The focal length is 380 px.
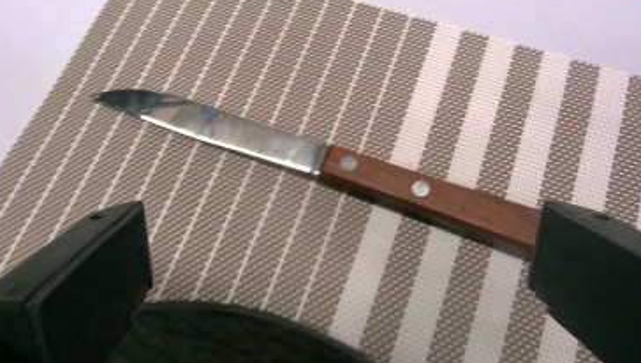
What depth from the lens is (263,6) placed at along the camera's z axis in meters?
0.18

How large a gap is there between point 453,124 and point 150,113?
0.12 metres

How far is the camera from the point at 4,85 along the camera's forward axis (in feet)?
0.55

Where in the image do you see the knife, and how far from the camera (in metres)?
[317, 168], 0.146 metres

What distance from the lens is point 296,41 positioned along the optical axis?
17.0cm

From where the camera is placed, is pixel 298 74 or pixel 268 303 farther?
pixel 298 74

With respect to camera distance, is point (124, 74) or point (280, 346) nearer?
point (280, 346)

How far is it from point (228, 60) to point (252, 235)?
0.259 ft

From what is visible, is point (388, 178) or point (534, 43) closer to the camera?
point (388, 178)

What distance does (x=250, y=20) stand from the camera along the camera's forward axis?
0.17m

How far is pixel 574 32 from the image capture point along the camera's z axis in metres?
0.17

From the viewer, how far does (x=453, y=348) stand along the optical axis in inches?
5.10

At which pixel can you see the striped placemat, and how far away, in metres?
[476,92], 0.160 metres

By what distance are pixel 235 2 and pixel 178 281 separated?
127mm

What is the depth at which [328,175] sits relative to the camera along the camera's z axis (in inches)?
5.56

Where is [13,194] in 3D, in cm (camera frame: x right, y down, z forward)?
(-12.7, 0.5, 15.1)

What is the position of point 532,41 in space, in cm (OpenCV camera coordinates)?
(9.0, -5.9, 16.7)

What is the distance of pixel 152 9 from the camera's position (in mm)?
178

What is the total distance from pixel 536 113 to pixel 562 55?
31mm
